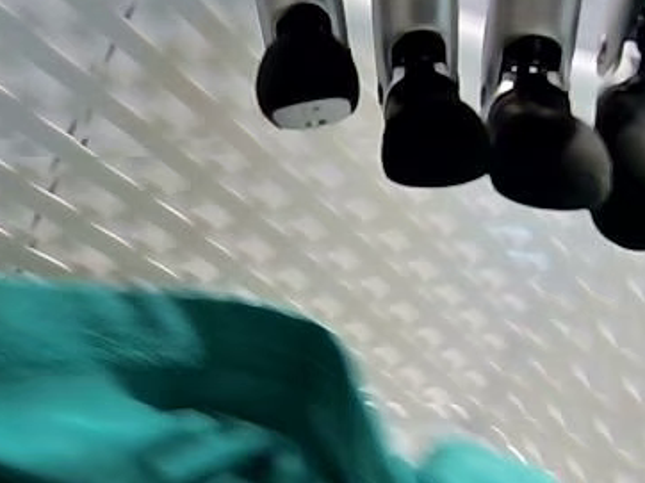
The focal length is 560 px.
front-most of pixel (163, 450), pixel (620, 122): Pixel (620, 122)
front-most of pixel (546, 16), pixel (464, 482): Pixel (546, 16)
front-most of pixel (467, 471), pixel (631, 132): Pixel (631, 132)
